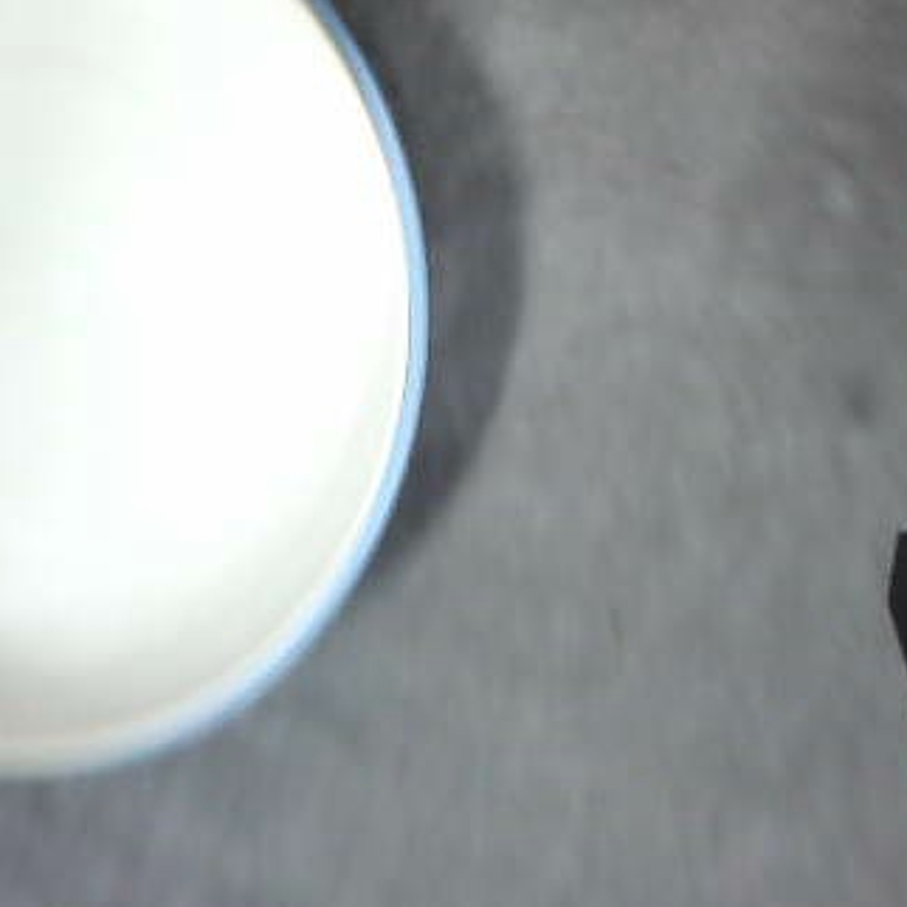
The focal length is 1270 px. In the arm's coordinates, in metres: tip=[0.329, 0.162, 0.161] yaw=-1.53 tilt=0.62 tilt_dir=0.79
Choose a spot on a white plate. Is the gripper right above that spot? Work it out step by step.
White plate: at (4, 229)
Spot straight below the gripper: (727, 465)
Error right in the image ≈ -0.163 m
Error up in the image ≈ 0.048 m
Image right, in the arm's axes = (cos(yaw), sin(yaw)) = (cos(-1.53), sin(-1.53)) = (0.041, -0.999)
Image up, in the arm's axes = (-sin(yaw), cos(yaw)) = (0.999, 0.041)
Move = error right · image right + error up · image up = -0.163 · (0.041, -0.999) + 0.048 · (0.999, 0.041) = (0.041, 0.165) m
Target = tip + move = (0.329, 0.162) + (0.041, 0.165) = (0.370, 0.327) m
Length of the move = √(0.041² + 0.165²) = 0.170 m
Lined up (within 0.02 m)? 0.170 ≥ 0.02, so no
